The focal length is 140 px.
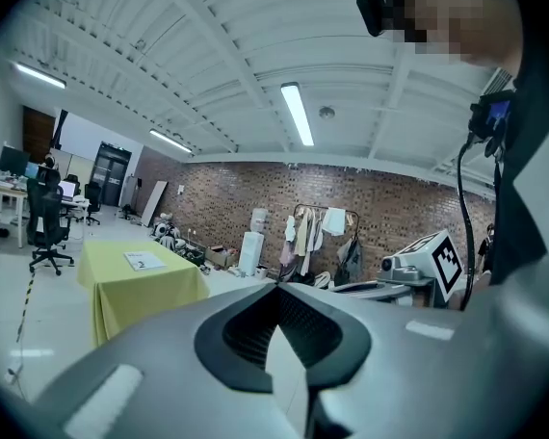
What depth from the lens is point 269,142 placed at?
10.393 ft

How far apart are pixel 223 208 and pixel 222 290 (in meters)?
2.05

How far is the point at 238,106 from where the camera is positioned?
6.739 feet

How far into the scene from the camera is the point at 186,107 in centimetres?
202.8

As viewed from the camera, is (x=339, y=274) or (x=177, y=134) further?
(x=177, y=134)

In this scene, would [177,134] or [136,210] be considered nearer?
[177,134]

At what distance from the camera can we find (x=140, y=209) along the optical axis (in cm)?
516.5

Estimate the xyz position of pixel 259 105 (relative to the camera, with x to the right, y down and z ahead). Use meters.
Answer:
(-0.211, -1.635, 1.746)

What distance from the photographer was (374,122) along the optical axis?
172.6cm

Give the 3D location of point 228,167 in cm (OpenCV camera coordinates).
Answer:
(-119.5, -134.6, 357.2)

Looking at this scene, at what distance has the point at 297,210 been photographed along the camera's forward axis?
2.45 metres

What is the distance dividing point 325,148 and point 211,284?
3.25m

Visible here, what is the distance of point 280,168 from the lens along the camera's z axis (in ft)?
10.01

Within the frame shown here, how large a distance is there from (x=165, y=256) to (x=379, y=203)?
3063 mm

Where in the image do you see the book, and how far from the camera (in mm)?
(143, 260), 678 mm

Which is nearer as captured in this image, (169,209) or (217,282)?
(217,282)

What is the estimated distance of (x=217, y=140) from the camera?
118.41 inches

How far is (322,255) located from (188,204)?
3.89 m
